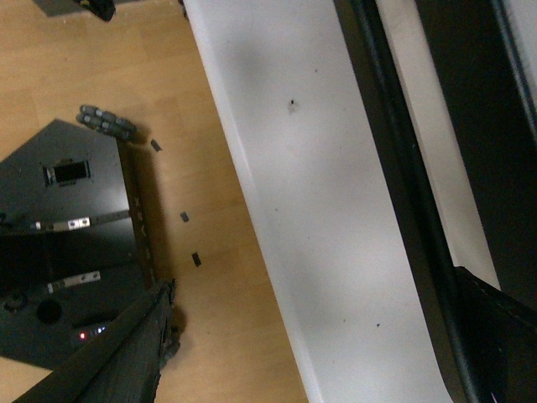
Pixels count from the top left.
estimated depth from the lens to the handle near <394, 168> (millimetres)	91
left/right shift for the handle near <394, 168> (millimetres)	right: 26
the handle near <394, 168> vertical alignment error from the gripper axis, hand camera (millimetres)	up: 33
